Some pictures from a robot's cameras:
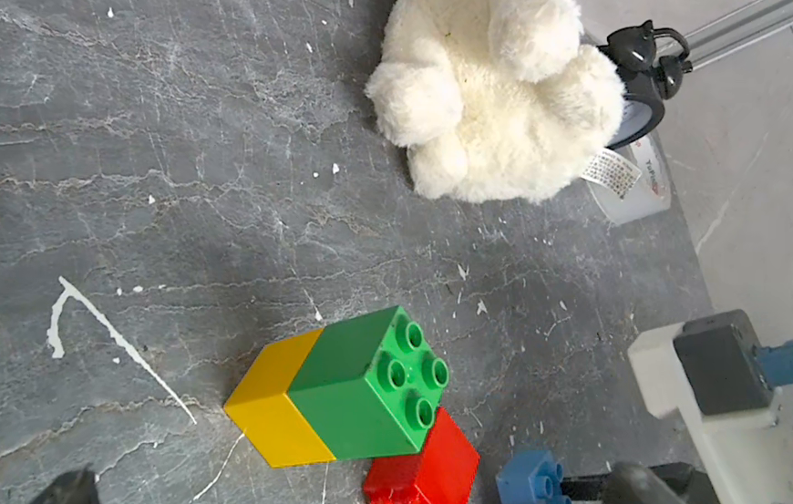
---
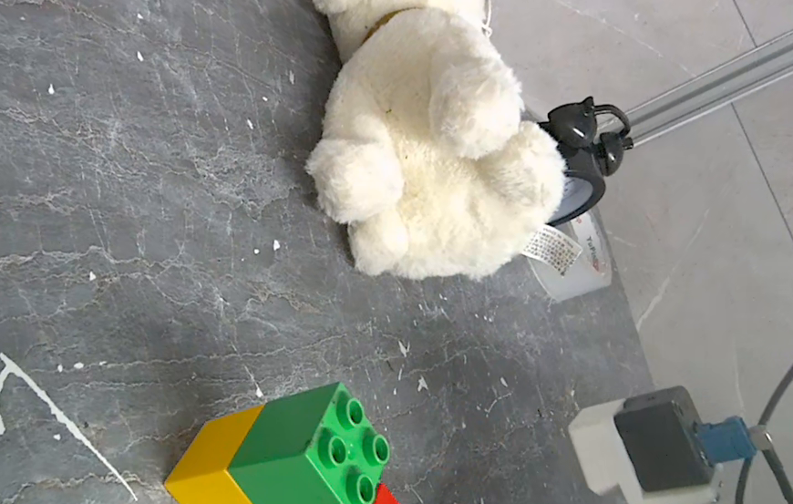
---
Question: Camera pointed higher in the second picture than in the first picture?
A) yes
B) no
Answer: A)

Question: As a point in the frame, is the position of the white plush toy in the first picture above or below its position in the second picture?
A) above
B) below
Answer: A)

